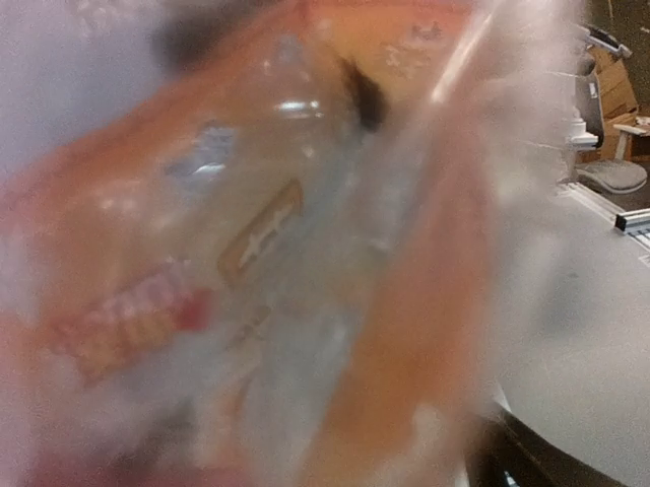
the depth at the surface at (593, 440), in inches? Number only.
7.9

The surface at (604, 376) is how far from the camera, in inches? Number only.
9.9

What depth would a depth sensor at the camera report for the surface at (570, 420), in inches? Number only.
8.9

